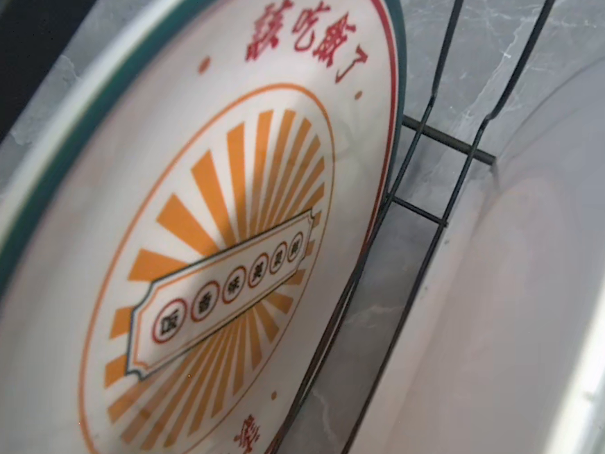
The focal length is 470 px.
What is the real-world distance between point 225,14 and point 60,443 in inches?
3.12

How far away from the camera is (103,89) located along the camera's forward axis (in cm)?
7.1

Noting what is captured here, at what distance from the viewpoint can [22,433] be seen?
8.1cm

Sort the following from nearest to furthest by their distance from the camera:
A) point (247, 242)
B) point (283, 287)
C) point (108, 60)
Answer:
point (108, 60), point (247, 242), point (283, 287)

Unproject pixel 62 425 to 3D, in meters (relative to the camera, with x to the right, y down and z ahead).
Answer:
(-0.044, 0.035, 0.091)

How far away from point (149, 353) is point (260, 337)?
0.175 feet

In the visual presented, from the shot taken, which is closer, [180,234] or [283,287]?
[180,234]

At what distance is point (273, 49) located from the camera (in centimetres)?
10.5

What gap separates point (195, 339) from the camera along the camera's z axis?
0.413 ft

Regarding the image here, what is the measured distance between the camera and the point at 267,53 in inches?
4.09

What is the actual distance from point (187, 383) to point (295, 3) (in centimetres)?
9.3

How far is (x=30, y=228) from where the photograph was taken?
0.069 m

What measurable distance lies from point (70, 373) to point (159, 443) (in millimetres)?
48

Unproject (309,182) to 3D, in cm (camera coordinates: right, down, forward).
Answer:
(0.3, -1.2, 14.8)

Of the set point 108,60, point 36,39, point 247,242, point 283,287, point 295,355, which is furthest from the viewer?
point 295,355

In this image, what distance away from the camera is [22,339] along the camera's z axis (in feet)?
0.246

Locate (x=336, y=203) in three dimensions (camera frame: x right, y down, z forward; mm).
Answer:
(13, -7, 170)

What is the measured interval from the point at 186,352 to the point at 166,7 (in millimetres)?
79

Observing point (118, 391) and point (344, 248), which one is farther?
point (344, 248)

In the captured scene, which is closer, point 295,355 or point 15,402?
point 15,402

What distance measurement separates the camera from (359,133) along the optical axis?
0.527 feet

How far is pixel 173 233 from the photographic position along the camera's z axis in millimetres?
104

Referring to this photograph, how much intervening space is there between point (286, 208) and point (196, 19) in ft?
0.223
